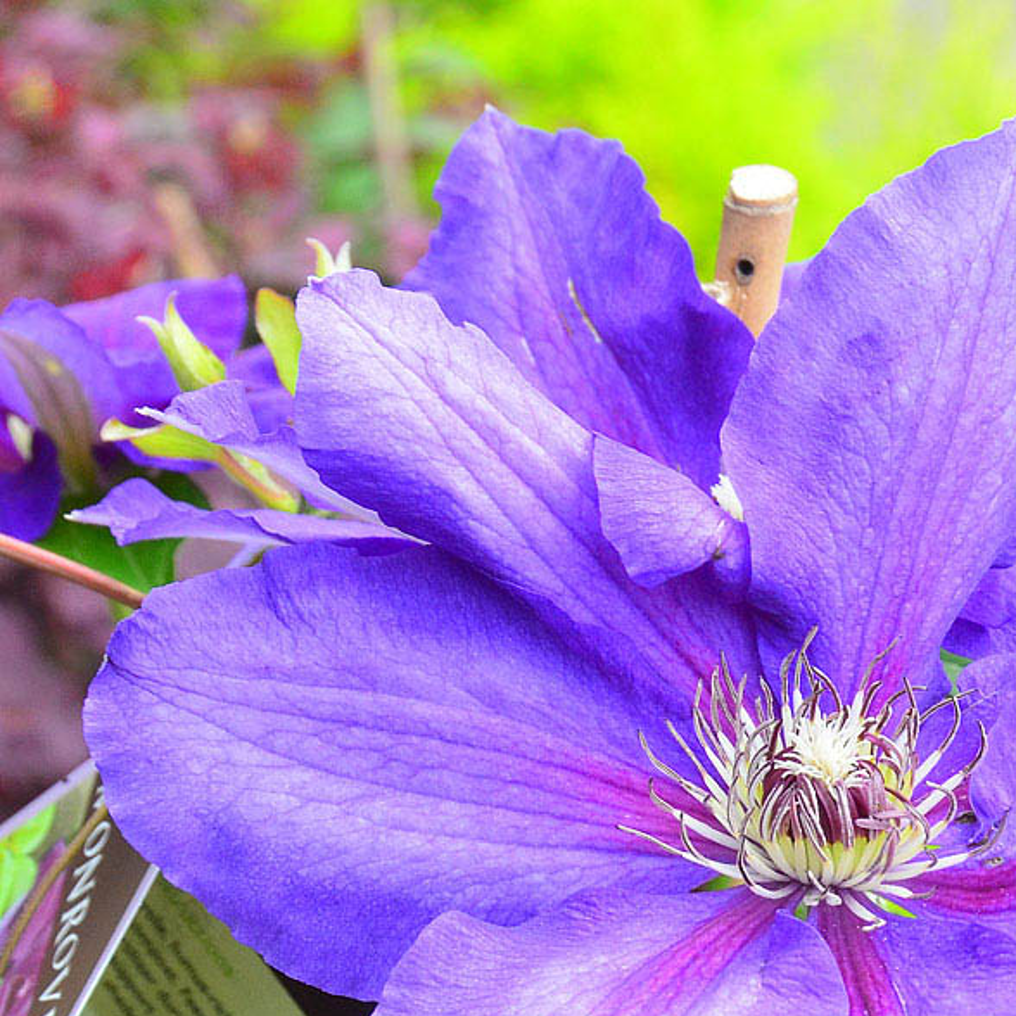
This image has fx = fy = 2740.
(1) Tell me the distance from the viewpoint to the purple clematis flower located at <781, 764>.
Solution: Roughly 11.6 inches.
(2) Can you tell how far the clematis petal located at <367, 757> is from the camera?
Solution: Maybe 11.1 inches.
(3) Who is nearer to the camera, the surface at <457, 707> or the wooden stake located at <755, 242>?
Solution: I'd say the surface at <457, 707>.
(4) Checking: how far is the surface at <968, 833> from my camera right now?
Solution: It's about 11.7 inches away.
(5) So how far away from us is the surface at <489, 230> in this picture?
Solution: The camera is 12.2 inches from the surface at <489, 230>.
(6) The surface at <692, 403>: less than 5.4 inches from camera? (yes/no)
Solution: no
